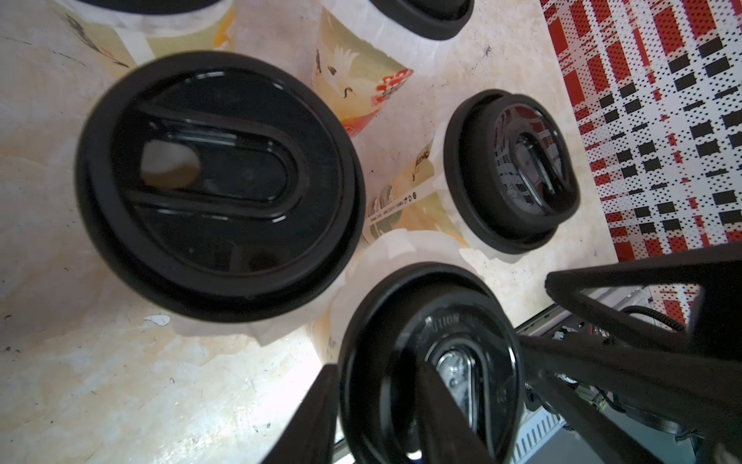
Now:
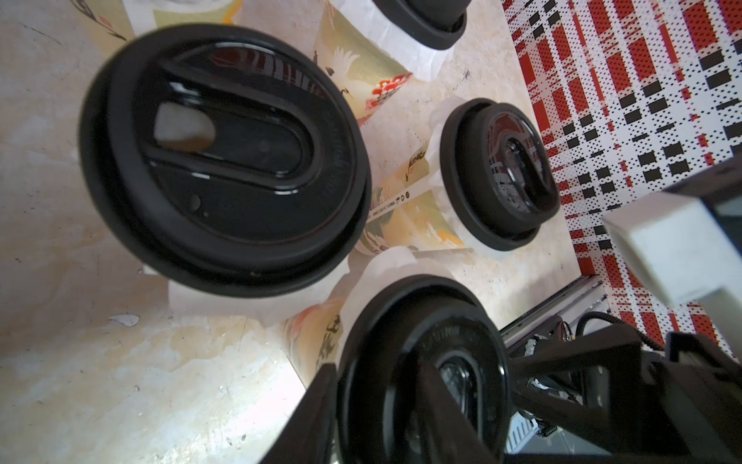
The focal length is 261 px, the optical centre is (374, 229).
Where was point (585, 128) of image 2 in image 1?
[626, 99]
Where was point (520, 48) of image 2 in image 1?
[550, 13]
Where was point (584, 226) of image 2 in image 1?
[623, 208]
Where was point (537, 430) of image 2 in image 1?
[564, 423]
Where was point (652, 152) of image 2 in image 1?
[708, 122]
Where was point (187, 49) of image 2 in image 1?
[165, 87]
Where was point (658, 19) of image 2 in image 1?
out of view
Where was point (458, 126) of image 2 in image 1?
[463, 124]
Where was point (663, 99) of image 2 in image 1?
[724, 58]
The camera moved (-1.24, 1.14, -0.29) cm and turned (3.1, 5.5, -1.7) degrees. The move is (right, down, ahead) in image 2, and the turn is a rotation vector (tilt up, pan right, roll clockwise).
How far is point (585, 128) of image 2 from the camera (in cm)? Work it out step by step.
Match in image 1: (626, 99)
Lens distortion: small, but non-square pixels can throw off triangulation
Depth by eye ≈ 56.8 cm
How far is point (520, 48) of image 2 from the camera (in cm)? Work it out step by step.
Match in image 1: (550, 13)
Lens distortion: small, but non-square pixels can throw off triangulation
Depth by eye ≈ 64.5 cm
